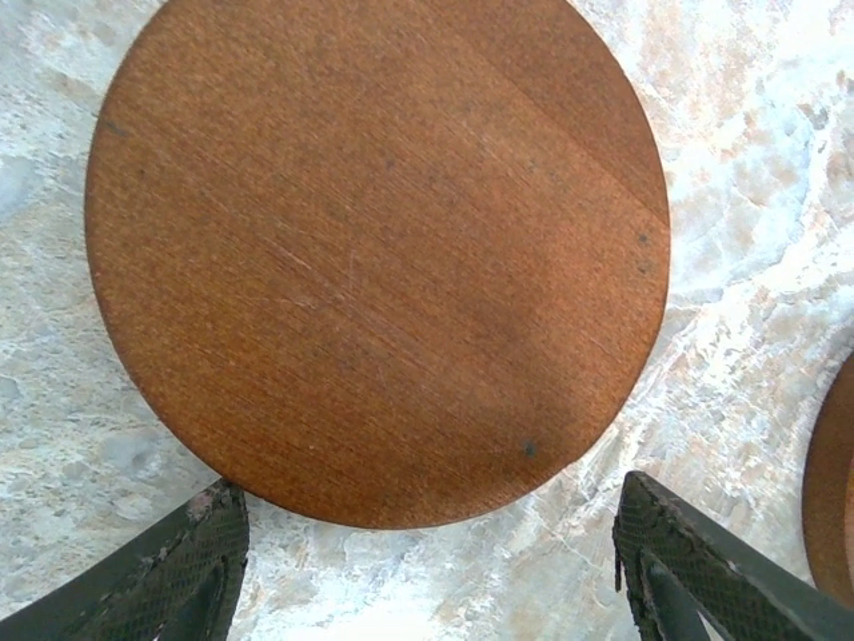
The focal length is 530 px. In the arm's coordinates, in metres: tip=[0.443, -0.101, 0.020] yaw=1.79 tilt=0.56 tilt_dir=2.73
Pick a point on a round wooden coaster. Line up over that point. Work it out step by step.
Round wooden coaster: at (380, 255)
Where the gripper would land: (427, 498)
Offset right in the image ≈ -0.009 m
Offset up in the image ≈ 0.045 m
Image right, in the arm's axes = (cos(yaw), sin(yaw)) = (cos(1.79), sin(1.79)) = (-0.217, 0.976)
Image up, in the arm's axes = (-sin(yaw), cos(yaw)) = (-0.976, -0.217)
Move = offset right · image right + offset up · image up = -0.009 · (-0.217, 0.976) + 0.045 · (-0.976, -0.217) = (-0.042, -0.019) m
Goal = tip + move = (0.443, -0.101) + (-0.042, -0.019) = (0.401, -0.120) m
Length of the move = √((-0.042)² + (-0.019)²) = 0.046 m
Lined up before the move (within 0.02 m)? 0.046 ≥ 0.02, so no
